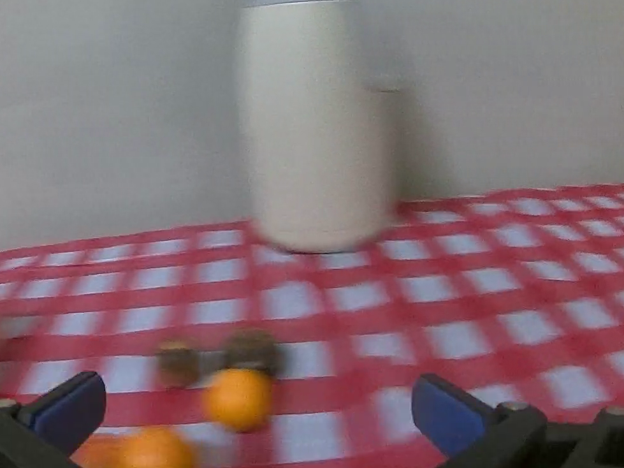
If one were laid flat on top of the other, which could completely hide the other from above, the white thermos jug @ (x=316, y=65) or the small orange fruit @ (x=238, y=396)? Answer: the white thermos jug
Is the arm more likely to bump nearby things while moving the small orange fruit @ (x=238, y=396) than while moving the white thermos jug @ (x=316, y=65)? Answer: no
